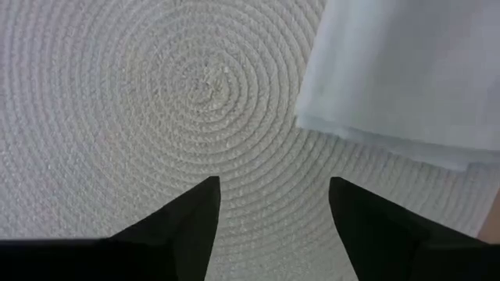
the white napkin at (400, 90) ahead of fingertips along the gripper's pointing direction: 0.055 m
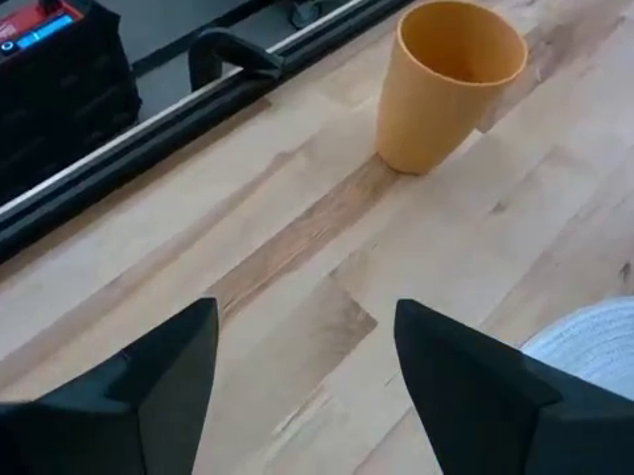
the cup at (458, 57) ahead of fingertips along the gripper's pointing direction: 0.225 m
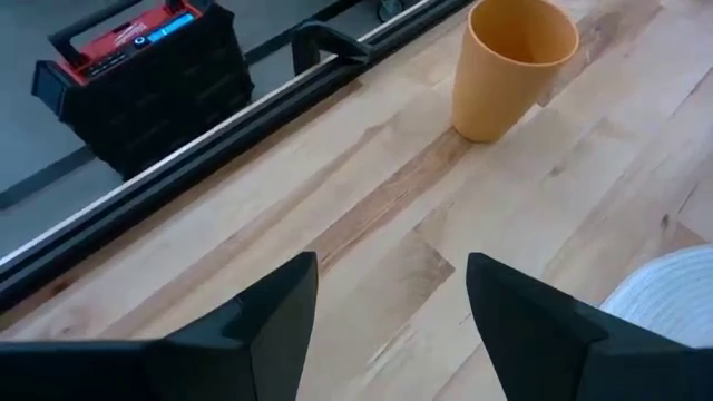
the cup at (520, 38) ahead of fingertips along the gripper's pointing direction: 0.223 m
